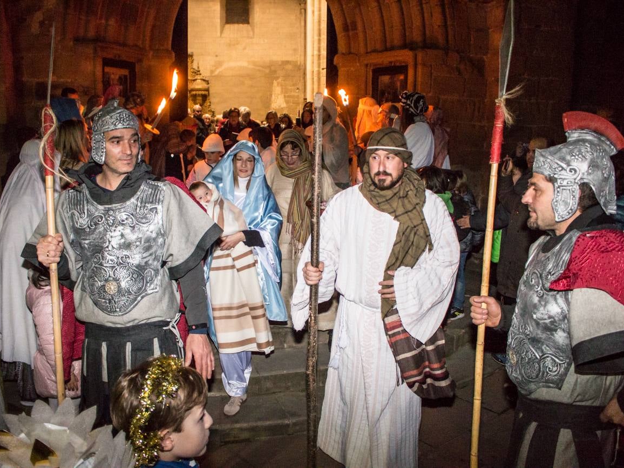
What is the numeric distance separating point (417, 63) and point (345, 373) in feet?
28.3

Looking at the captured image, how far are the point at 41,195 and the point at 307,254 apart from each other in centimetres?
221

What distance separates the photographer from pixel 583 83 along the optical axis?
35.1ft

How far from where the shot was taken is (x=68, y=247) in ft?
9.06

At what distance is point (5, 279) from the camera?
416 cm

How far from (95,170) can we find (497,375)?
14.4ft

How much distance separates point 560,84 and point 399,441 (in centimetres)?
917

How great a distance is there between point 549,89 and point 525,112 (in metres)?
0.64

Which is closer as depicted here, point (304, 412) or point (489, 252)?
point (489, 252)

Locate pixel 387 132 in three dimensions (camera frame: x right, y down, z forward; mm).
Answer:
(474, -639, 3399)

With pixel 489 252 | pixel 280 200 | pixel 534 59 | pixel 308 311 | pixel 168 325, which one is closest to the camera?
pixel 489 252

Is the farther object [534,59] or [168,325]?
[534,59]

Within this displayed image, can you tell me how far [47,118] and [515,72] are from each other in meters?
9.33

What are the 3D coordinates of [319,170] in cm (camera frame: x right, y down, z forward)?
(4, -30, 256)

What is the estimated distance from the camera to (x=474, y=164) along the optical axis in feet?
36.1

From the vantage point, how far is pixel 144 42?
1086 centimetres

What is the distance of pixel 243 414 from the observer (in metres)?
4.47

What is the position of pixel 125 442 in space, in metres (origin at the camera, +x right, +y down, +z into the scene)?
(-0.65, 0.72, 1.84)

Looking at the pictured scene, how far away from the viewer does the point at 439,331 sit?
3.53 meters

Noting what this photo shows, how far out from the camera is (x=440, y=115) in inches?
332

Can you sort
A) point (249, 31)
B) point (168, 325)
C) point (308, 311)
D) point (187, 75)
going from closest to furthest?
1. point (168, 325)
2. point (308, 311)
3. point (187, 75)
4. point (249, 31)

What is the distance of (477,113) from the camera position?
1110 centimetres
